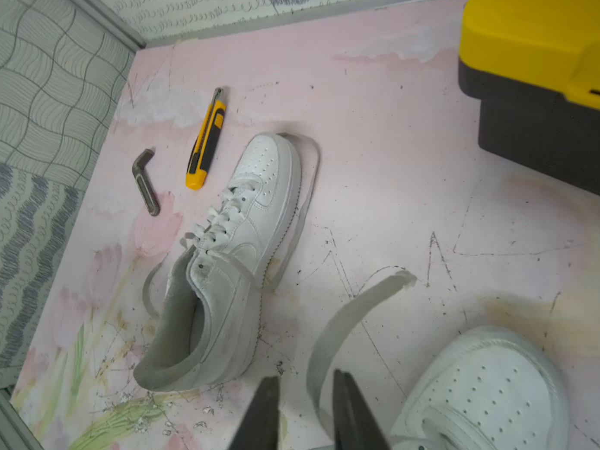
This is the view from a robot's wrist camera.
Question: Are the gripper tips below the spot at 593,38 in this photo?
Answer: Yes.

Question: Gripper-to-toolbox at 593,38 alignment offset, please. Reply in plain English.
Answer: 12.6 centimeters to the right and 9.9 centimeters up to line up with the toolbox at 593,38.

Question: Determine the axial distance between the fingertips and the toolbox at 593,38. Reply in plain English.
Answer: Roughly 8.6 centimeters ahead of the tips.

